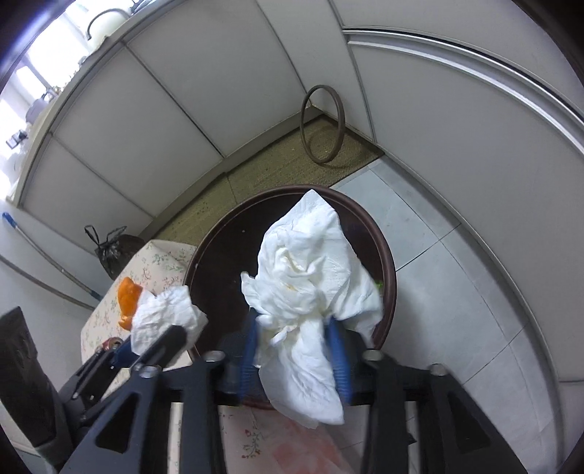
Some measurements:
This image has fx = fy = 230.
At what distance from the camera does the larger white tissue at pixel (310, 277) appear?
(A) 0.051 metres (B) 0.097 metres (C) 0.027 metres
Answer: (B)
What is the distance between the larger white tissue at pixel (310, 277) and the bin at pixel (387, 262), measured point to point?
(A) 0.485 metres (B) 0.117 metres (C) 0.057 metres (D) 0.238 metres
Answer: (B)
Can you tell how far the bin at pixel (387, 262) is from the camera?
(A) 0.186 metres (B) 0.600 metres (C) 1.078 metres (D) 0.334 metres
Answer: (A)
